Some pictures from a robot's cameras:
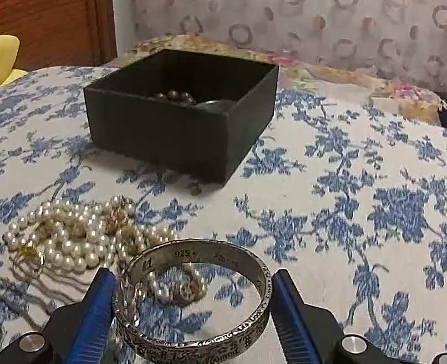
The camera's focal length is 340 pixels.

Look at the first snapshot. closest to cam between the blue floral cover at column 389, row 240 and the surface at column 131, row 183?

The blue floral cover at column 389, row 240

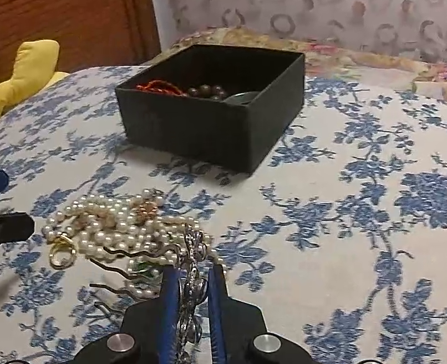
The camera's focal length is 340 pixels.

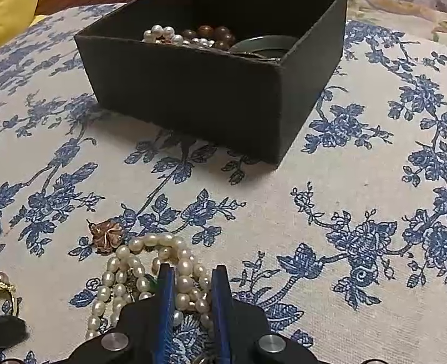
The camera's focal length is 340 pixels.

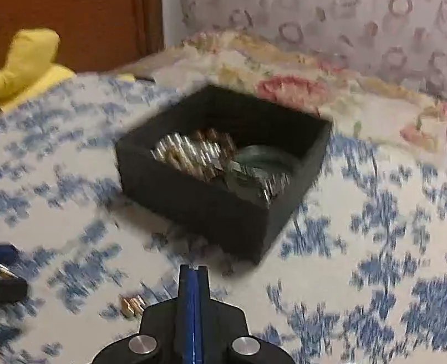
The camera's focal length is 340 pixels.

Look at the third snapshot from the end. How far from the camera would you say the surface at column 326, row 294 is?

17.1cm

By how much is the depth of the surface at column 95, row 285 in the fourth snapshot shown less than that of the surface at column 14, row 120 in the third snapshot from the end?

19.8cm

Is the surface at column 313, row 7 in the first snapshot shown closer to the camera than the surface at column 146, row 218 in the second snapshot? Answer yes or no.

No

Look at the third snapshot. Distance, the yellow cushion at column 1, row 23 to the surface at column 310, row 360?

70.0cm

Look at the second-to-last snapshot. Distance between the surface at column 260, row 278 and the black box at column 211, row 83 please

8.7cm

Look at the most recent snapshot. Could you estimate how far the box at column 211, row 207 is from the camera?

21.8cm

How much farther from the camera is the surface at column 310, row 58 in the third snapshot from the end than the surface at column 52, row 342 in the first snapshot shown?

115.8cm

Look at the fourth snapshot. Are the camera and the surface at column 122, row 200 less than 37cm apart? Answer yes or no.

Yes

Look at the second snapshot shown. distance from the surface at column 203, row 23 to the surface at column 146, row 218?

227.4cm

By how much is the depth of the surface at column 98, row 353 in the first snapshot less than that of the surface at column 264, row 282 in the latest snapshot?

13.2cm

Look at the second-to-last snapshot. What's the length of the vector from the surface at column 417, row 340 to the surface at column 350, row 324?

2.9cm

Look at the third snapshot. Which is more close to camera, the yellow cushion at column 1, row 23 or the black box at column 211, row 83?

The black box

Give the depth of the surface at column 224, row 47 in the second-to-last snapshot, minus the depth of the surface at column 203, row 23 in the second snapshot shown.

-195.9cm

